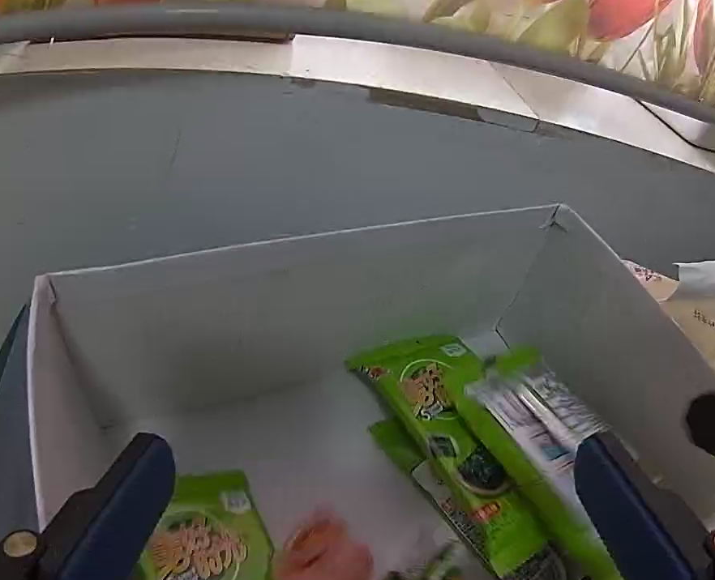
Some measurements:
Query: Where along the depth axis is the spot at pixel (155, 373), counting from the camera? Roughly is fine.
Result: About 236 millimeters
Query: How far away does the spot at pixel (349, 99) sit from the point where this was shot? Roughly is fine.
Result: About 342 millimeters
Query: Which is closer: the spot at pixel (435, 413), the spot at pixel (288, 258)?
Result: The spot at pixel (288, 258)
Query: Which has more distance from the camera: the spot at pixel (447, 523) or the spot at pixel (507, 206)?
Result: The spot at pixel (507, 206)
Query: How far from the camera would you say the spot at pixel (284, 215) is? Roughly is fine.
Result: About 405 millimeters
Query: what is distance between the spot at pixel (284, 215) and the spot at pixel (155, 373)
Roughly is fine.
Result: About 202 millimeters
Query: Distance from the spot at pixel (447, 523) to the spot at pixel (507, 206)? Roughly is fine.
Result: About 281 millimeters
